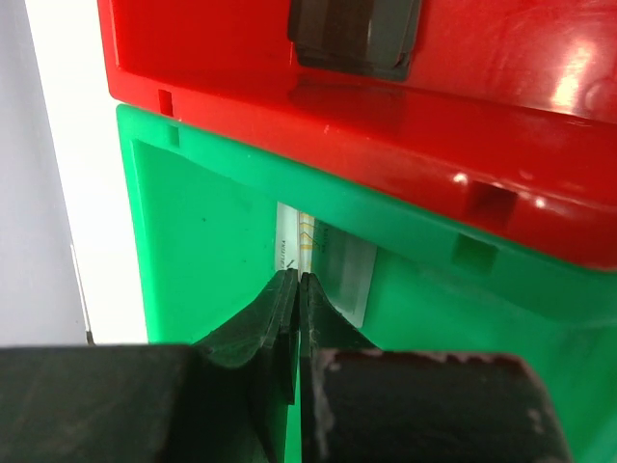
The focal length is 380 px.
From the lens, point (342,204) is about 7.9 cm away.
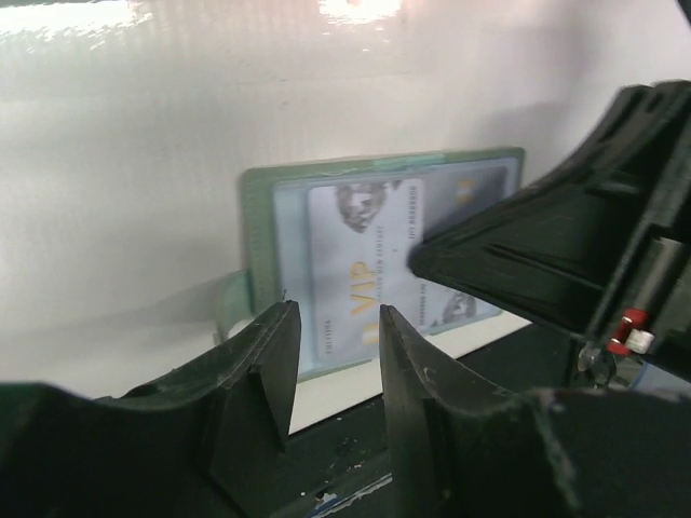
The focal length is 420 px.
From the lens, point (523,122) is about 22.8 cm away.
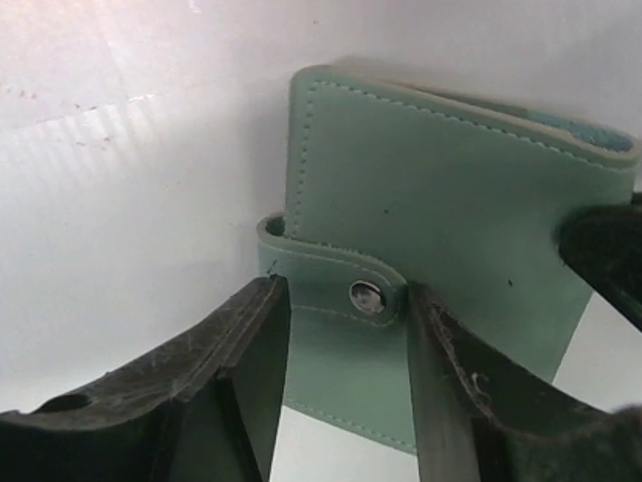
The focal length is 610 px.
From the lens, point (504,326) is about 14.7 cm away.
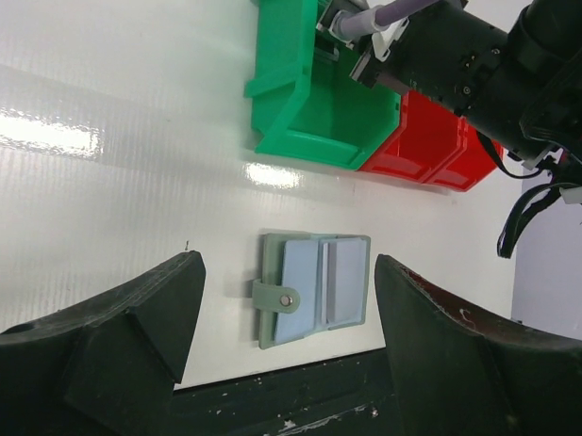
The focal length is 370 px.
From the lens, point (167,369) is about 11.1 cm away.
